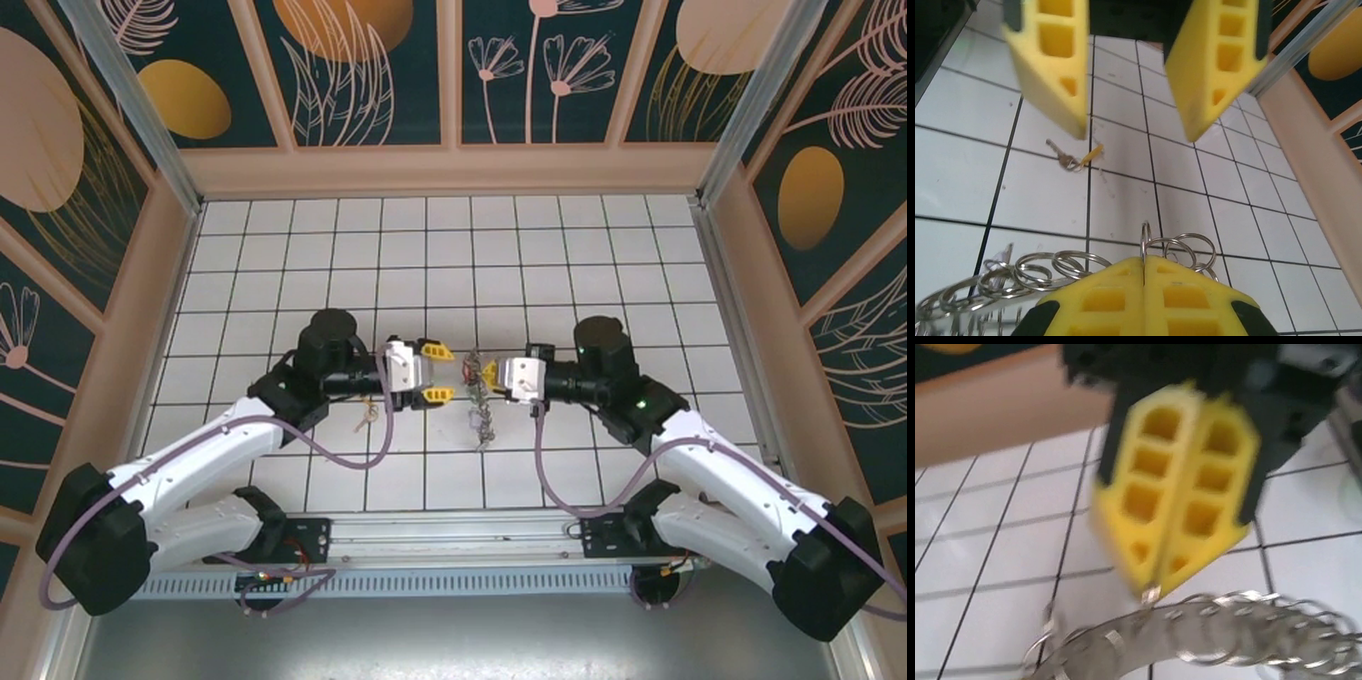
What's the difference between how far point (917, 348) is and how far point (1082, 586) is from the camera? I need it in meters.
Approximately 0.264 m.

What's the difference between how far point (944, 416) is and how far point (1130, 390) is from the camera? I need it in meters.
Approximately 0.625 m.

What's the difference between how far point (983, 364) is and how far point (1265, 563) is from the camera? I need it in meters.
Approximately 0.312 m.

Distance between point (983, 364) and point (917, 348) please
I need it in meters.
Approximately 0.105 m.

